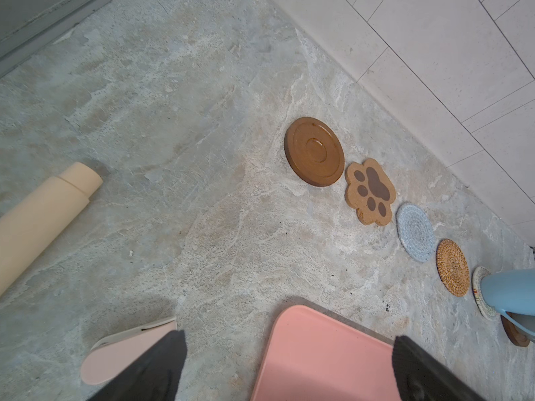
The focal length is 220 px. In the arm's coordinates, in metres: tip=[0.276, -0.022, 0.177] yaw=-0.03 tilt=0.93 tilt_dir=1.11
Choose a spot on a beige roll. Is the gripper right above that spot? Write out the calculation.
Beige roll: pixel (43, 218)
Spot straight below the gripper: (213, 313)
Offset right in the picture ≈ -0.142 m
Offset up in the picture ≈ 0.070 m
Picture right, in the arm's axes = (cos(yaw), sin(yaw)) = (cos(-0.03), sin(-0.03)) = (1.000, -0.030)
Picture up, in the arm's axes = (-sin(yaw), cos(yaw)) = (0.030, 1.000)
Move = offset right × picture right + offset up × picture up = -0.142 × (1.000, -0.030) + 0.070 × (0.030, 1.000) = (-0.140, 0.074) m
Target = tip + move = (0.276, -0.022) + (-0.140, 0.074) = (0.136, 0.052) m
Length of the move = √((-0.140)² + 0.074²) = 0.158 m
Lined up (within 0.02 m)? 0.158 ≥ 0.02, so no
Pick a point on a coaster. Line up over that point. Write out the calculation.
Coaster: pixel (415, 230)
Spot straight below the gripper: (213, 313)
Offset right in the picture ≈ 0.358 m
Offset up in the picture ≈ 0.127 m
Picture right, in the arm's axes = (cos(yaw), sin(yaw)) = (cos(-0.03), sin(-0.03)) = (1.000, -0.030)
Picture up, in the arm's axes = (-sin(yaw), cos(yaw)) = (0.030, 1.000)
Move = offset right × picture right + offset up × picture up = 0.358 × (1.000, -0.030) + 0.127 × (0.030, 1.000) = (0.362, 0.116) m
Target = tip + move = (0.276, -0.022) + (0.362, 0.116) = (0.638, 0.094) m
Length of the move = √(0.362² + 0.116²) = 0.380 m
Lined up already (within 0.02 m)? 0.380 ≥ 0.02, so no
